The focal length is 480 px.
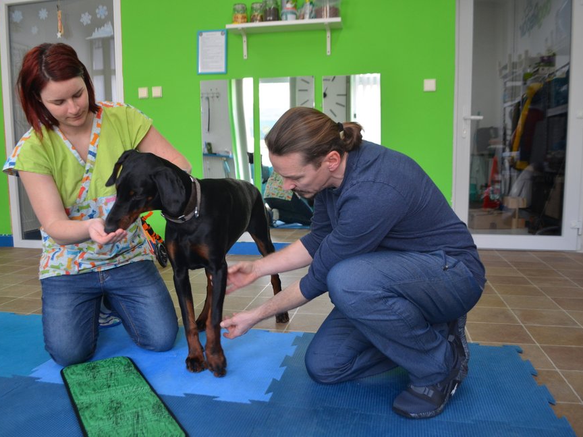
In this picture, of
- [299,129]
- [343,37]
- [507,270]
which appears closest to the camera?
[299,129]

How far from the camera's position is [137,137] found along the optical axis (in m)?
2.17

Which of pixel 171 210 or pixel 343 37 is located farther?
pixel 343 37

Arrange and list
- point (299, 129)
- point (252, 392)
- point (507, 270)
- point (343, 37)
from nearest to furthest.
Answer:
point (299, 129), point (252, 392), point (507, 270), point (343, 37)

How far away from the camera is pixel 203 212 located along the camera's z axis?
192 cm

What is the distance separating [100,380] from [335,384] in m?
0.90

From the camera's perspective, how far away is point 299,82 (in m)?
4.41

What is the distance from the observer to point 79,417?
62.0 inches

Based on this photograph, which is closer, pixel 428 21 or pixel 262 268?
pixel 262 268

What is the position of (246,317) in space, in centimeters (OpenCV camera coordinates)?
(-15, 34, 164)

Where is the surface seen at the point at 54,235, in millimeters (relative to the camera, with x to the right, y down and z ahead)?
(-911, 63, 1835)

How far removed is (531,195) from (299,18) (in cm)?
261

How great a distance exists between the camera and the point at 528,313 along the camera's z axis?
2.66m

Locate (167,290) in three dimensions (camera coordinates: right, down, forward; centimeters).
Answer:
(-59, 34, 228)

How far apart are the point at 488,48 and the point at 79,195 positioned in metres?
3.77

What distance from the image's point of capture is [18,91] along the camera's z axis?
72.3 inches

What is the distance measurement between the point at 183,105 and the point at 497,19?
2.94 m

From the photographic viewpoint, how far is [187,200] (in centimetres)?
184

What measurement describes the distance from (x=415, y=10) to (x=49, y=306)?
3.67m

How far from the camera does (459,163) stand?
4.37 metres

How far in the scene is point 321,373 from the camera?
1778 mm

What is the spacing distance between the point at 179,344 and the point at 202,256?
1.84 feet

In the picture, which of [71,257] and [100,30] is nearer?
[71,257]
